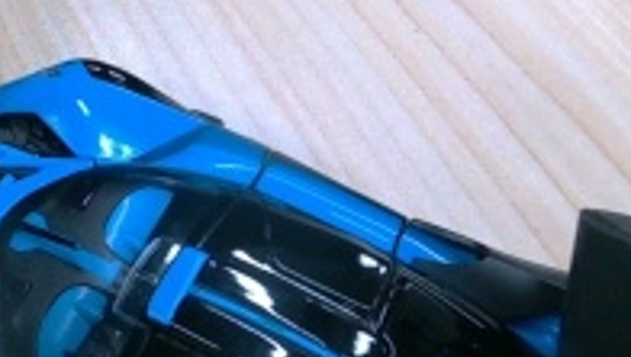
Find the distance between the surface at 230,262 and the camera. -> Roughly 0.095m.
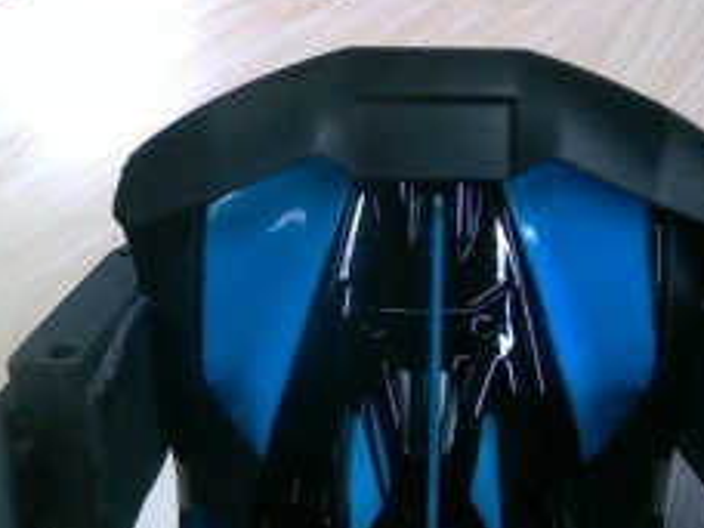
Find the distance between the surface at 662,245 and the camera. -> Roughly 0.072m.
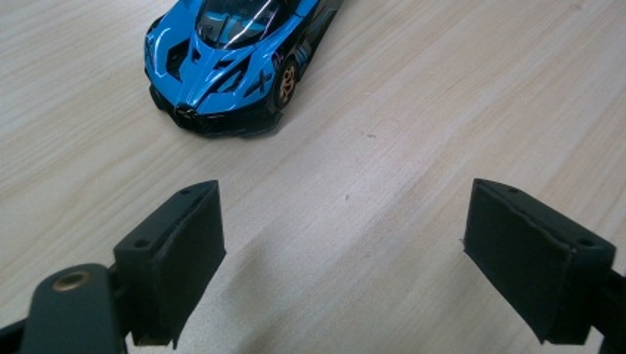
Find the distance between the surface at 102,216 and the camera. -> Roughly 0.133m.
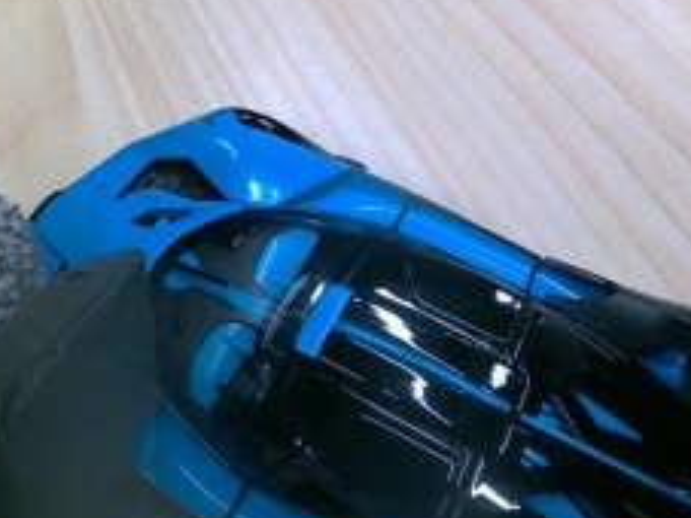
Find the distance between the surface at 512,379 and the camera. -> Roughly 0.090m.
